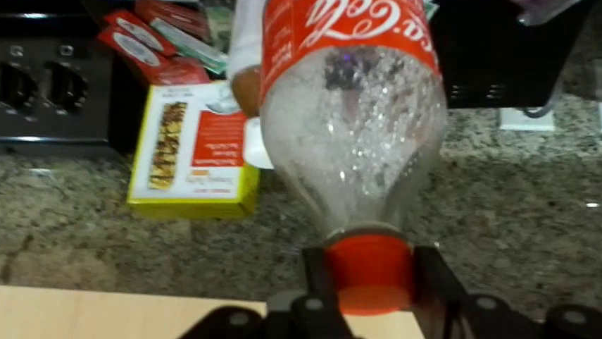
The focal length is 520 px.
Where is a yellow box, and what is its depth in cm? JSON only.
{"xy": [193, 182], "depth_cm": 56.3}
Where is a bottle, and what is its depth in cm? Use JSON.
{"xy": [353, 99], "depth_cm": 17.4}
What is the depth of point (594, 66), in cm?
71.1
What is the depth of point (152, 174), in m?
0.578
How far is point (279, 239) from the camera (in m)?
0.675
